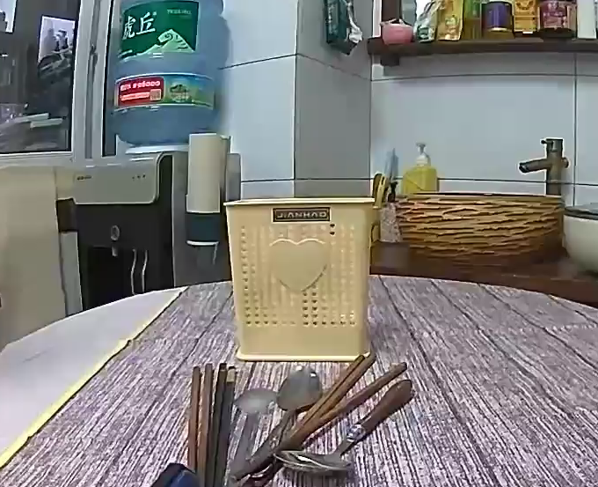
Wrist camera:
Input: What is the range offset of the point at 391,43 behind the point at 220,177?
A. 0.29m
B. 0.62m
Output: A
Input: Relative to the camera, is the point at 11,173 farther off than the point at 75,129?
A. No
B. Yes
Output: A
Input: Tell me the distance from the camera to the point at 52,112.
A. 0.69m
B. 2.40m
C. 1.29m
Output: C
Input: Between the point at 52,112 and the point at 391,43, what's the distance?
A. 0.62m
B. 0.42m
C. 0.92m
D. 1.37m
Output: C
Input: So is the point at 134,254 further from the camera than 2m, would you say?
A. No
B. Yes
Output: A
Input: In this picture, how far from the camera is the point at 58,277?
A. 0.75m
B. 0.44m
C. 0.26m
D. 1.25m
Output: D
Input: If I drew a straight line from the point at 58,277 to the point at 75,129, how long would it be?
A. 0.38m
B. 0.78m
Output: A
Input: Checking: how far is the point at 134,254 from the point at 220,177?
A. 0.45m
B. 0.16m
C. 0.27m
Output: C
